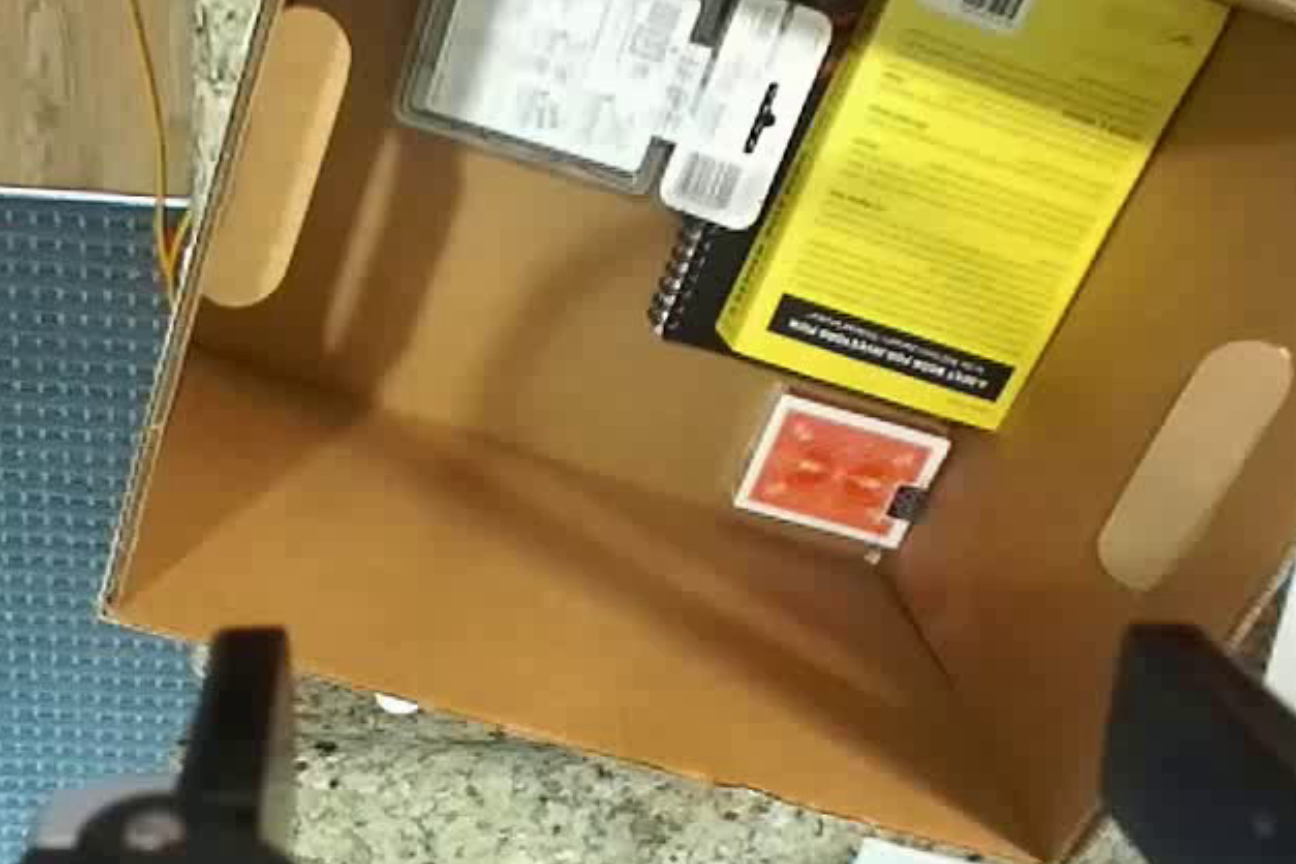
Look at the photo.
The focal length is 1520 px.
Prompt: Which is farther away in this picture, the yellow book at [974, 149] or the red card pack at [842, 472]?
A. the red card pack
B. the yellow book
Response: A. the red card pack

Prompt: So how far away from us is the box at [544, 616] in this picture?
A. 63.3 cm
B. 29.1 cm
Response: A. 63.3 cm

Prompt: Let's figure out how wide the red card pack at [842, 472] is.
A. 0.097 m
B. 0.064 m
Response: B. 0.064 m

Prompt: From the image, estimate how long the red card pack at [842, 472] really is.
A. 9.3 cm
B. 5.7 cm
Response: A. 9.3 cm

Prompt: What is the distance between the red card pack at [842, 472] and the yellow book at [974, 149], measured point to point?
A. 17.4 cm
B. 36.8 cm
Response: A. 17.4 cm

